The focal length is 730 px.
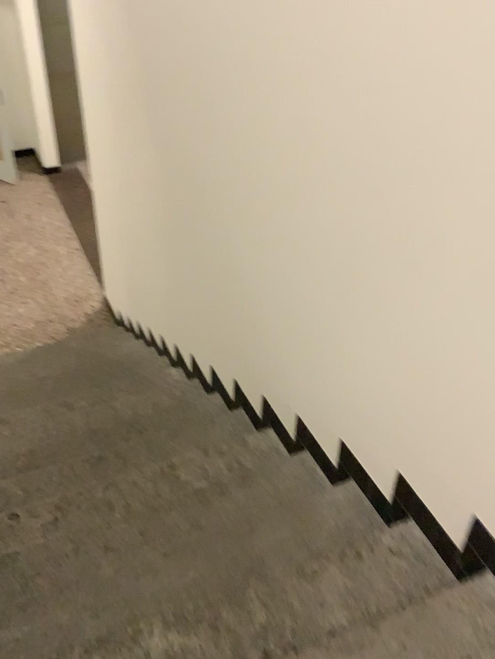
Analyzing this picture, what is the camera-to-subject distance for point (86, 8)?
13.8ft

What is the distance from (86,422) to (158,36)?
1851 mm

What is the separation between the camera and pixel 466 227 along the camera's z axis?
1.64m

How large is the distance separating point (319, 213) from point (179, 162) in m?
1.27

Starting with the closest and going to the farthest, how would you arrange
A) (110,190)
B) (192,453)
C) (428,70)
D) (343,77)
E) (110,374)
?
(428,70)
(343,77)
(192,453)
(110,374)
(110,190)

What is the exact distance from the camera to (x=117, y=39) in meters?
3.78

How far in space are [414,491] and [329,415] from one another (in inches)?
18.8

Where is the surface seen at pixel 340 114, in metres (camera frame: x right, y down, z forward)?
(0.25, -0.59, 2.00)

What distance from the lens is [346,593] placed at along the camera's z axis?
1.95 metres

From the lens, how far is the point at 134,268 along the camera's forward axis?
4.63m

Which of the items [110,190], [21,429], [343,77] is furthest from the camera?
[110,190]

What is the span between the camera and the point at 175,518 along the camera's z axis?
2.51 meters

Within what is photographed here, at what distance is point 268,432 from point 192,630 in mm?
1221

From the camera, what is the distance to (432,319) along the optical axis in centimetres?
184

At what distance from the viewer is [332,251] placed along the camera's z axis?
2.23m

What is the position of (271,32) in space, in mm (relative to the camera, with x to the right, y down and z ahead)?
(73, -914, 2245)

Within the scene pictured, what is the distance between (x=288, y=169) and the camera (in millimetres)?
2363

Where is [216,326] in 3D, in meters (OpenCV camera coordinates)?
(-0.14, -0.01, 3.40)

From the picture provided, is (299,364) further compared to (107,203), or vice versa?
(107,203)

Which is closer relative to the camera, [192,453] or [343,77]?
[343,77]

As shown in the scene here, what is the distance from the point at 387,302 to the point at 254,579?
0.86 meters

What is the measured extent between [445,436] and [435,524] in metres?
0.30
